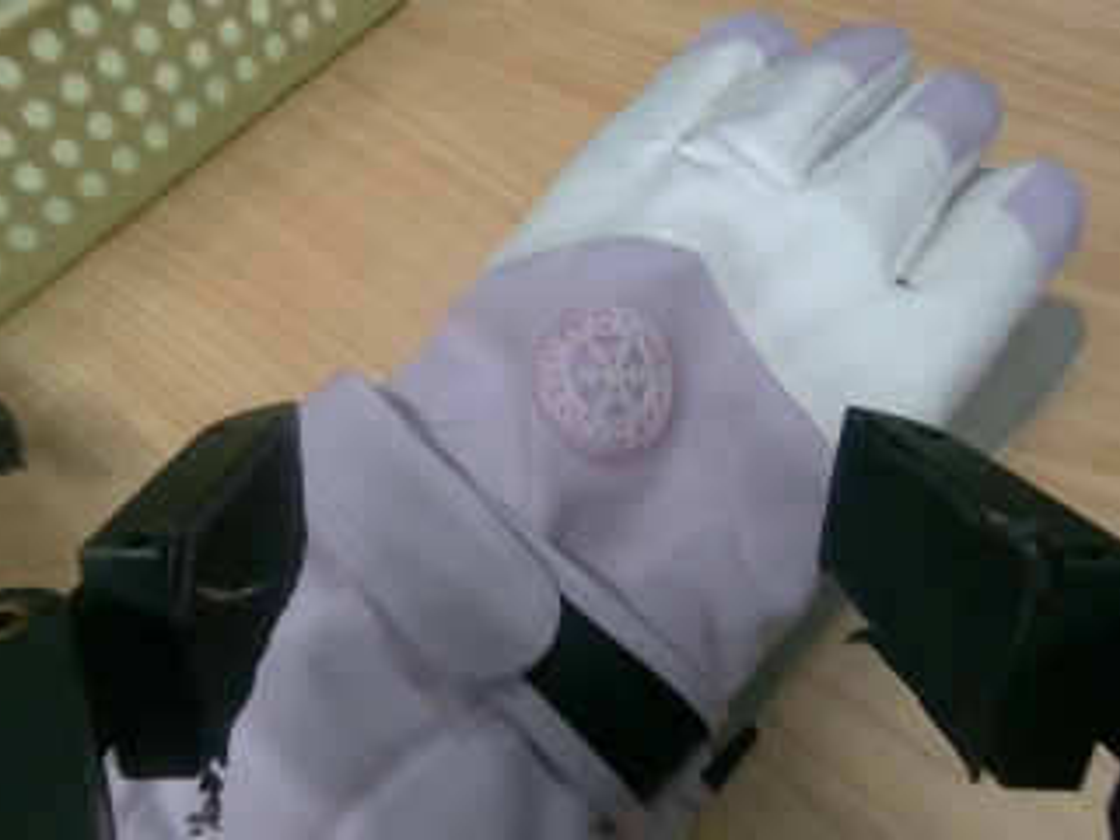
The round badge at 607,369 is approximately 2.3 cm in width.
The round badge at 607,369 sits 12.7 cm from the camera.
